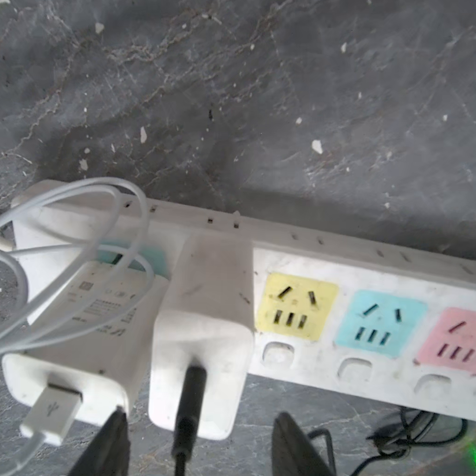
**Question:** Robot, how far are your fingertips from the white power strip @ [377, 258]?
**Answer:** ~0.108 metres

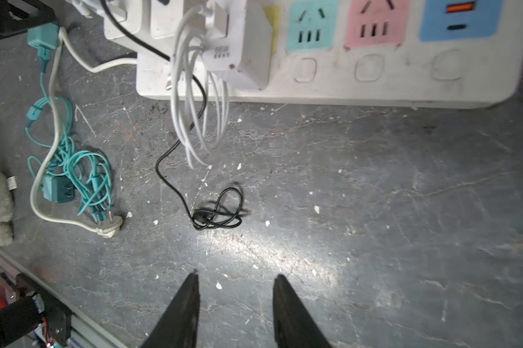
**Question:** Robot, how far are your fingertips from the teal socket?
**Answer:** ~0.169 metres

